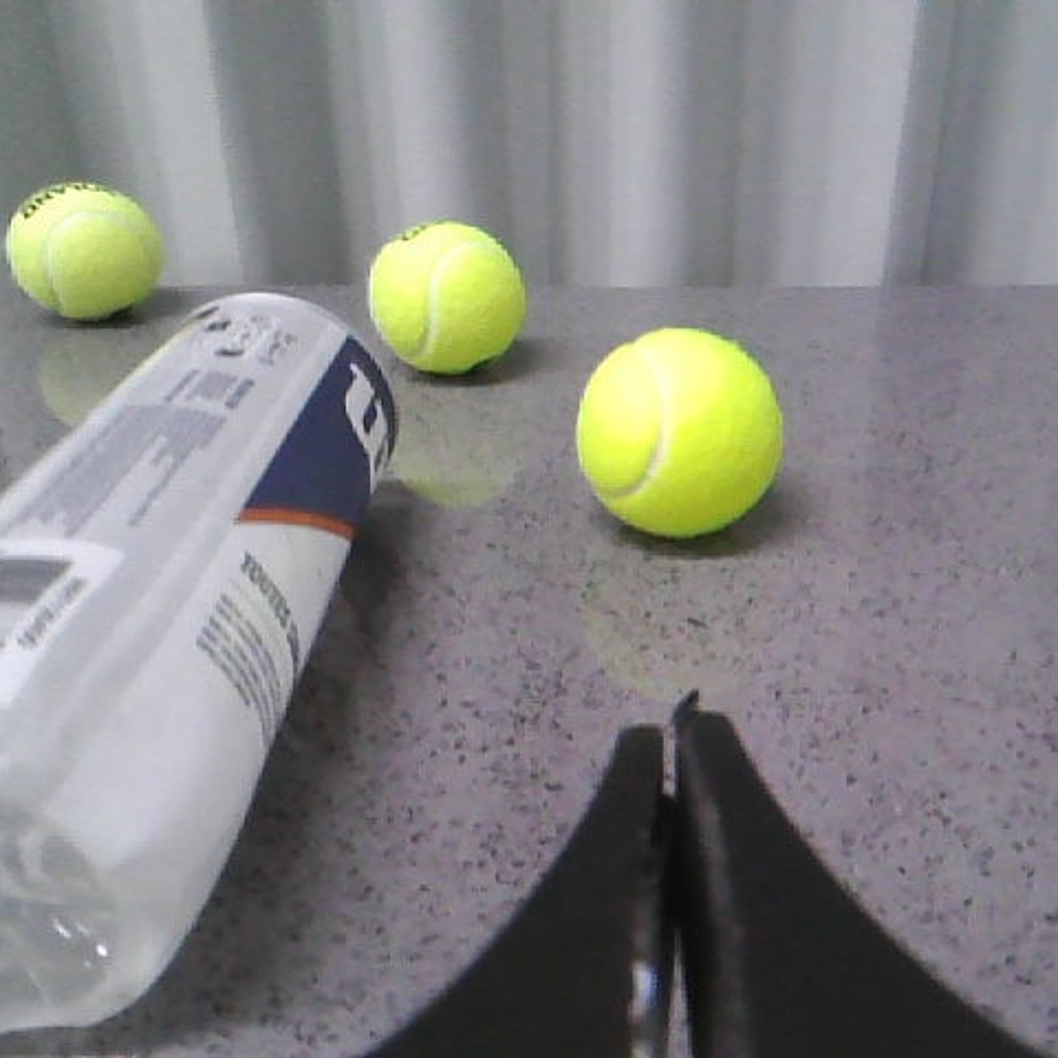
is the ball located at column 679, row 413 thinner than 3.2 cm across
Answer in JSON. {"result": false}
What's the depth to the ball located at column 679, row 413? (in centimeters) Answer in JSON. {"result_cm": 32.2}
